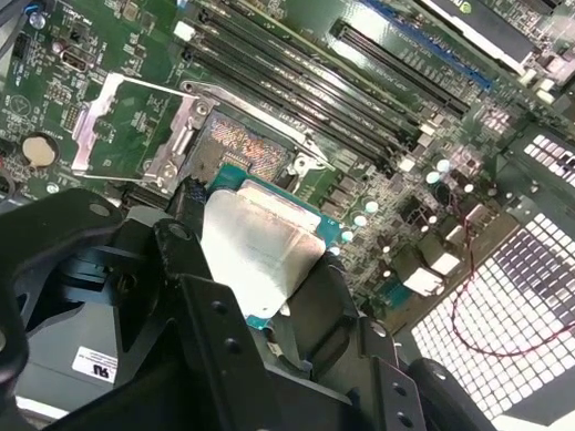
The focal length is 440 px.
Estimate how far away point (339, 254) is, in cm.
32.0
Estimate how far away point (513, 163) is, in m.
0.270
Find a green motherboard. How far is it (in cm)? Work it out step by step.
Location: (377, 108)
Edges: (10, 153), (501, 153)
Apparent size = 501 - 10 = 491 px
Real size ~ 31.1 cm
Depth = focal length * real size / apparent size = 440 * 31.1 / 491 = 27.9 cm
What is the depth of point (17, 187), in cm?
29.3
